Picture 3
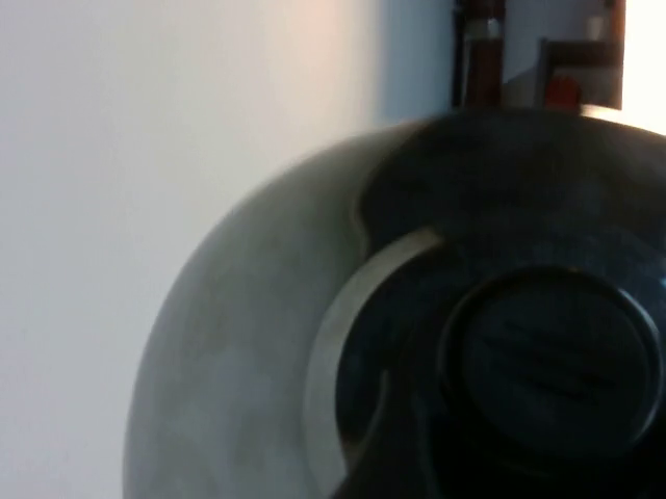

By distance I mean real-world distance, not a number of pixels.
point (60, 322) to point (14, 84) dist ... 10 inches
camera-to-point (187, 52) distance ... 32 inches
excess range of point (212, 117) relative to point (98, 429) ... 5 inches
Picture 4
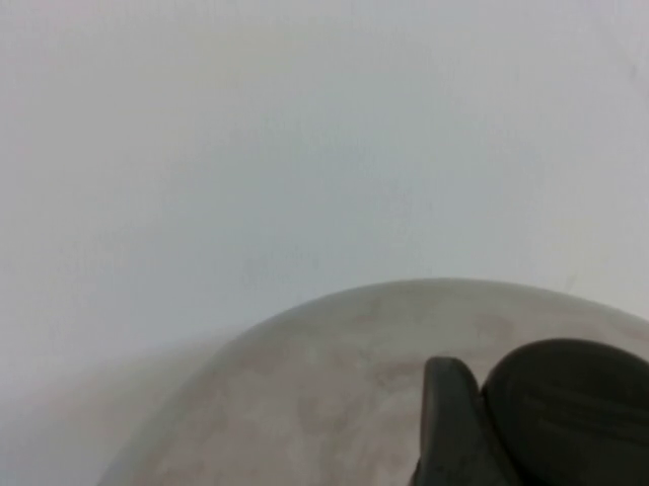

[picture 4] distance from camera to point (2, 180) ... 9 inches
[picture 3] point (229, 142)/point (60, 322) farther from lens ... point (229, 142)
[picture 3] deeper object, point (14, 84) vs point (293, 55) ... point (293, 55)
